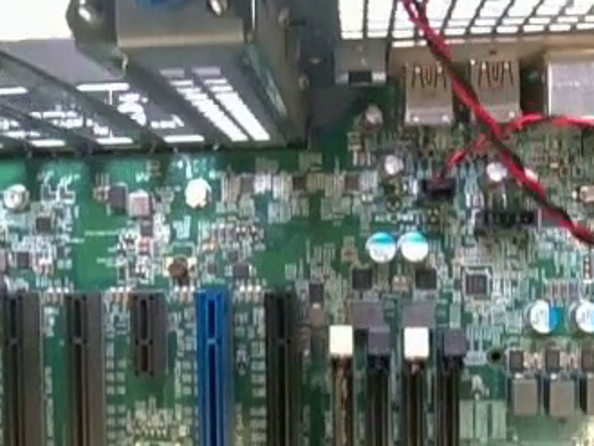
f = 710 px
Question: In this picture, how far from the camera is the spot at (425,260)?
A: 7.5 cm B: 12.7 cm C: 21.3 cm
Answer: C

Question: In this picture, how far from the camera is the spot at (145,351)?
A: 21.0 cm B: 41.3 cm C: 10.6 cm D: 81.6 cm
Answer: A

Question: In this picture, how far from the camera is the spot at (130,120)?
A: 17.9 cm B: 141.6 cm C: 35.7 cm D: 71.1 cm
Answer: A

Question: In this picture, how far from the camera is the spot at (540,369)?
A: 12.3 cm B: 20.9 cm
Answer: B

